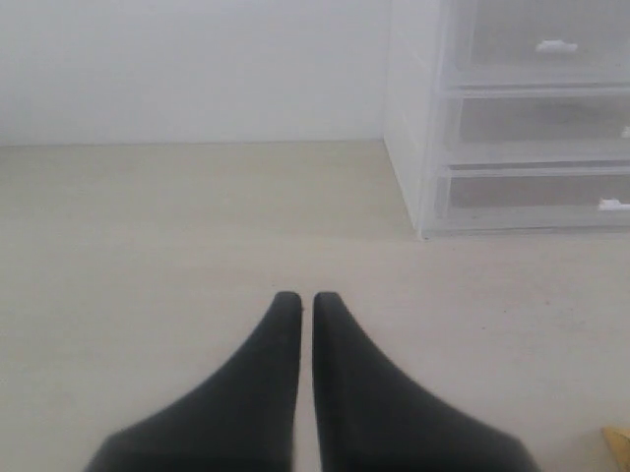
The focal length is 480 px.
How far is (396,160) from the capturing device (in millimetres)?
582

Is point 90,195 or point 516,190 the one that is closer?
point 516,190

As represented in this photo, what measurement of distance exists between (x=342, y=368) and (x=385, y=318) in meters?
0.315

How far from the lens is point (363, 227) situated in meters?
0.498

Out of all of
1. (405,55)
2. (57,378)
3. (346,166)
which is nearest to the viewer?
(57,378)

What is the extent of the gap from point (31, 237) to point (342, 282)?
324mm

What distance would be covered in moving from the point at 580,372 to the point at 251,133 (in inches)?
19.41

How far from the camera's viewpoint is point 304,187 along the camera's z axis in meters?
0.577

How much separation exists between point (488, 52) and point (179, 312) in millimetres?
331

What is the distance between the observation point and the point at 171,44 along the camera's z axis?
62.1cm

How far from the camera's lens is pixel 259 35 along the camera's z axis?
0.615 metres

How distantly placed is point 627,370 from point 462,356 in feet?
0.363

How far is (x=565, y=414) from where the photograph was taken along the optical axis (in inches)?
12.18

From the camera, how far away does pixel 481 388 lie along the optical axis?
0.327 meters

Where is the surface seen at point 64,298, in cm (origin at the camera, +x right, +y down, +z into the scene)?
(-21.3, 7.2, 41.8)

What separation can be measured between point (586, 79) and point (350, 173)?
0.274 m

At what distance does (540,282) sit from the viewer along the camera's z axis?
0.419 m

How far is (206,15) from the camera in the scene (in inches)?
23.73

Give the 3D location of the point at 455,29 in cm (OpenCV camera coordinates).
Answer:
(11.3, -14.6, 38.7)

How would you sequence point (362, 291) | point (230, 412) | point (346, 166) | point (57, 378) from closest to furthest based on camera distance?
point (230, 412) < point (57, 378) < point (362, 291) < point (346, 166)

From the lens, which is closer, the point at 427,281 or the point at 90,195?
the point at 427,281

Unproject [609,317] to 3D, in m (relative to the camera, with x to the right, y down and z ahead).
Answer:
(0.231, 0.080, 0.382)

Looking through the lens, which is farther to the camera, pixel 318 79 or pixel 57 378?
pixel 318 79
